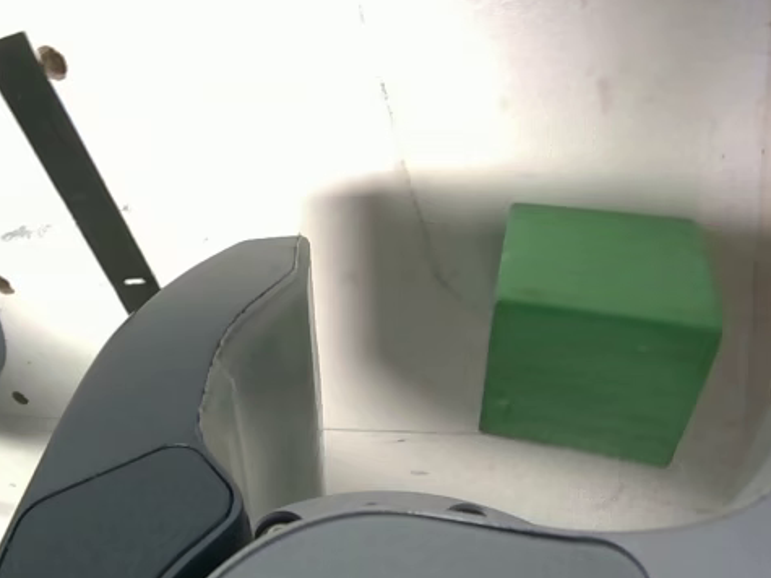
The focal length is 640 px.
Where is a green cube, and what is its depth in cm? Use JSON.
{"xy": [607, 309], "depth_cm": 11.8}
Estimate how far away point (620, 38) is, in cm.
12.4
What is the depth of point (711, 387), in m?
0.165
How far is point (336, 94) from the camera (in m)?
0.151
